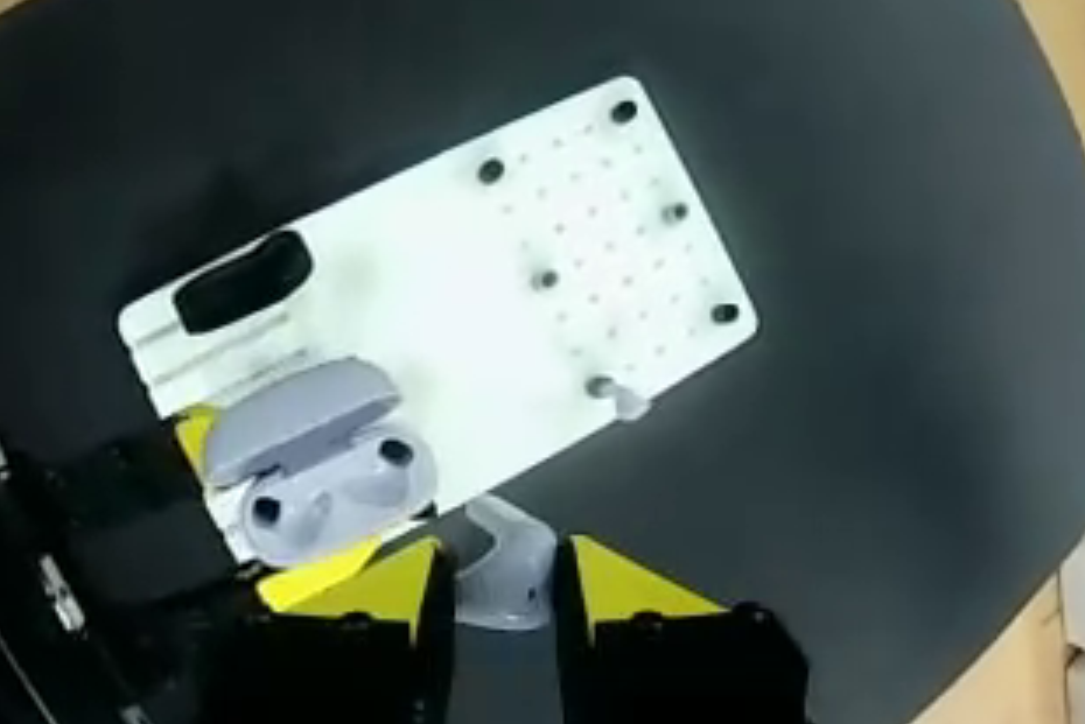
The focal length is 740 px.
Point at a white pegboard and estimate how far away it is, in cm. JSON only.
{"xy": [533, 267], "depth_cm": 36.7}
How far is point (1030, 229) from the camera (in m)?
0.466
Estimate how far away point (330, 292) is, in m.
0.343
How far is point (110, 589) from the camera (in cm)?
30.5
